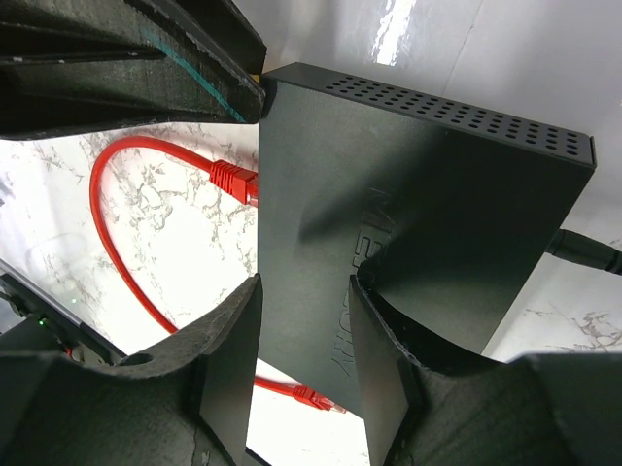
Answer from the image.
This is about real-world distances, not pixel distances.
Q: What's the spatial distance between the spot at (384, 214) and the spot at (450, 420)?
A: 8.1 centimetres
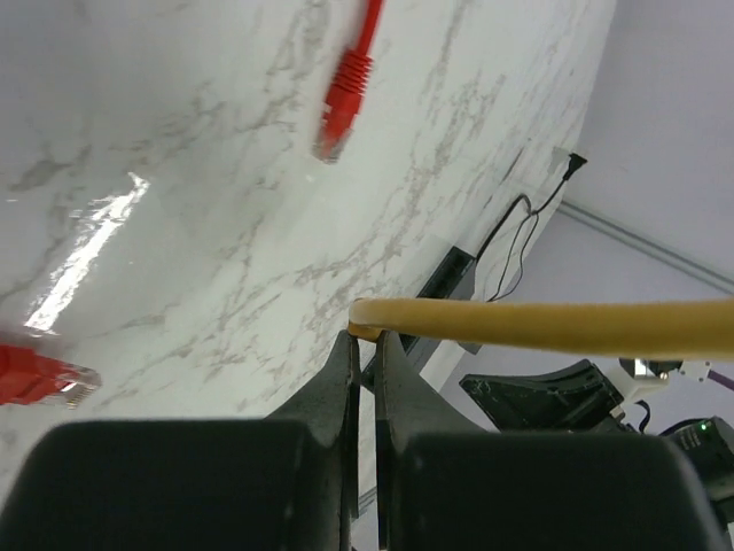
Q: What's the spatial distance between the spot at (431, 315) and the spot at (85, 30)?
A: 9.9 centimetres
